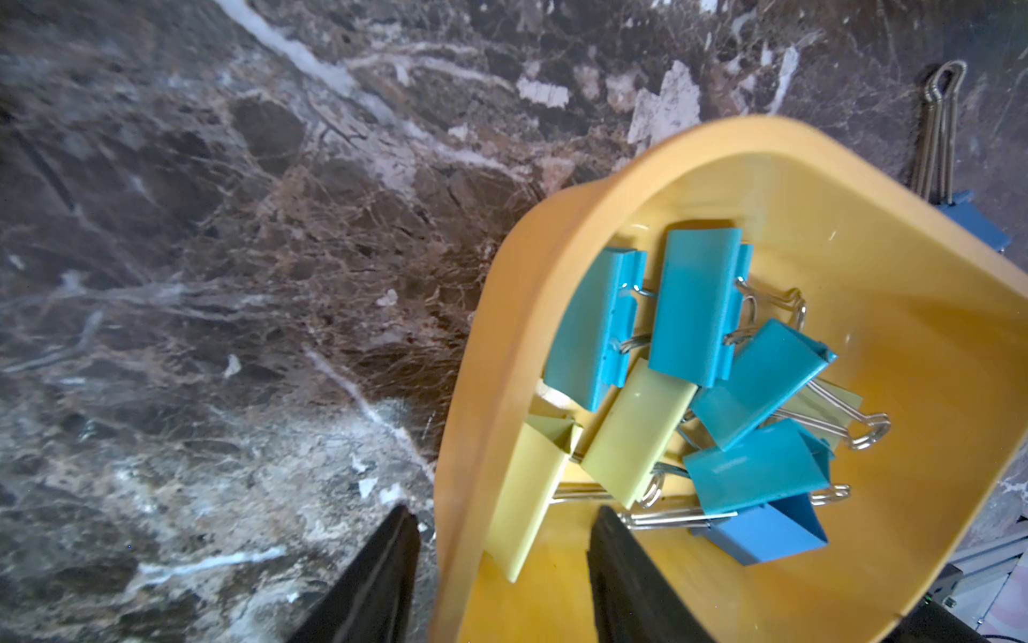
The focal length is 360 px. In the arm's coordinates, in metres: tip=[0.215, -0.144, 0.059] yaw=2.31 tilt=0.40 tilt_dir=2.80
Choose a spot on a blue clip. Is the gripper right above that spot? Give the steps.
Blue clip: at (587, 365)
Spot straight below the gripper: (460, 424)
Error right in the picture ≈ 0.039 m
Error up in the picture ≈ 0.027 m
Picture right, in the arm's axes = (cos(yaw), sin(yaw)) = (cos(2.31), sin(2.31)) = (-0.674, 0.739)
Picture up, in the arm's axes = (-sin(yaw), cos(yaw)) = (-0.739, -0.674)
Move = error right * picture right + error up * picture up = 0.039 * (-0.674, 0.739) + 0.027 * (-0.739, -0.674) = (-0.046, 0.011) m
Goal = tip + move = (0.215, -0.144) + (-0.046, 0.011) = (0.169, -0.133) m
Length of the move = sqrt((-0.046)^2 + 0.011^2) = 0.047 m
Lined up (within 0.02 m)? 0.047 >= 0.02, so no
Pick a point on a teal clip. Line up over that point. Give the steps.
Teal clip: at (708, 258)
Spot straight below the gripper: (460, 424)
Error right in the picture ≈ 0.081 m
Error up in the picture ≈ 0.060 m
Picture right, in the arm's axes = (cos(yaw), sin(yaw)) = (cos(2.31), sin(2.31)) = (-0.674, 0.739)
Picture up, in the arm's axes = (-sin(yaw), cos(yaw)) = (-0.739, -0.674)
Move = error right * picture right + error up * picture up = 0.081 * (-0.674, 0.739) + 0.060 * (-0.739, -0.674) = (-0.099, 0.019) m
Goal = tip + move = (0.215, -0.144) + (-0.099, 0.019) = (0.116, -0.125) m
Length of the move = sqrt((-0.099)^2 + 0.019^2) = 0.101 m
Lined up before moving (within 0.02 m)? 0.101 >= 0.02, so no
